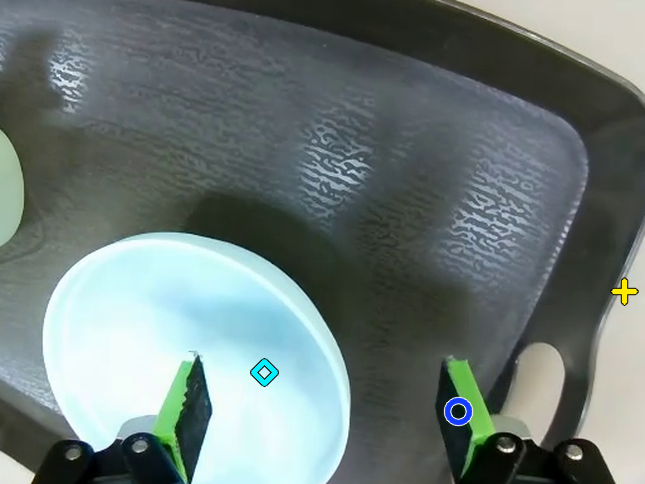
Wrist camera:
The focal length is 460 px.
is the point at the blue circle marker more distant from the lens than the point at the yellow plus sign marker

No.

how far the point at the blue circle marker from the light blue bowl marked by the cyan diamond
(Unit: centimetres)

roughly 7.3 centimeters

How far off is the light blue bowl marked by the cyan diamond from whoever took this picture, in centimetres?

15.9 centimeters.

